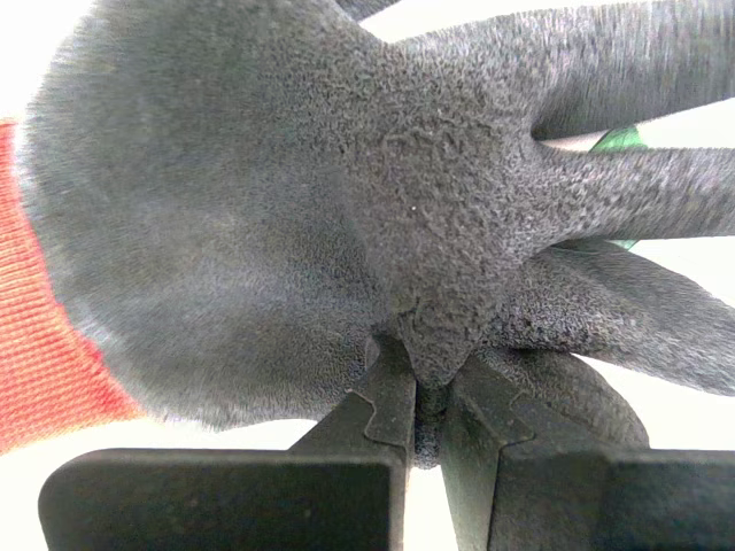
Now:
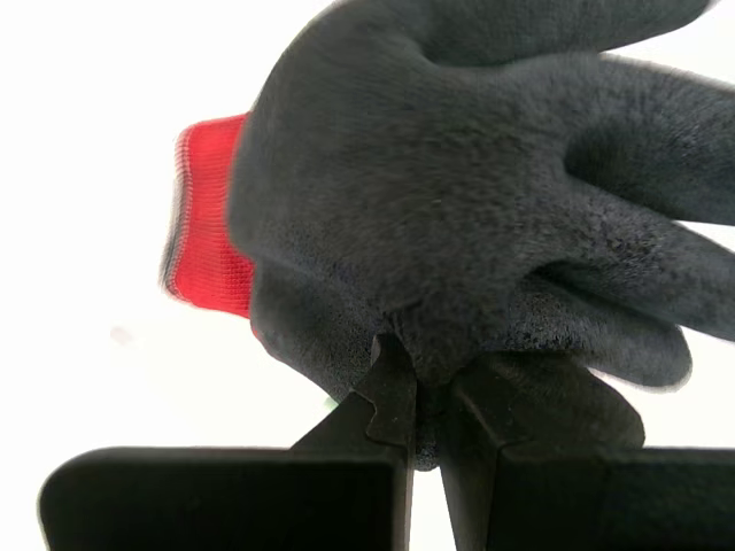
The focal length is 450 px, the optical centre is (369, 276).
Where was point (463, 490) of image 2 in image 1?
on the gripper
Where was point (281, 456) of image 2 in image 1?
on the gripper
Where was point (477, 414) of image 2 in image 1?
on the gripper
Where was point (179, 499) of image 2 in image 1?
on the gripper
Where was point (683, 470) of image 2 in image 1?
on the gripper
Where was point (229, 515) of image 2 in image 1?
on the gripper
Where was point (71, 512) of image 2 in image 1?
on the gripper
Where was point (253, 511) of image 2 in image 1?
on the gripper
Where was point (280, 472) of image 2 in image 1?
on the gripper
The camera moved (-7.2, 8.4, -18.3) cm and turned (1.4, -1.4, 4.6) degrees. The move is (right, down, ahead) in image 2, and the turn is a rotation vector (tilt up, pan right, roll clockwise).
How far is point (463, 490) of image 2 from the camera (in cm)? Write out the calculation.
Match in image 1: it moves with the camera, so can't triangulate
Estimated depth: about 7.2 cm
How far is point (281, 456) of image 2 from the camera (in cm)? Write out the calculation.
Match in image 1: it moves with the camera, so can't triangulate
Estimated depth: about 3.4 cm
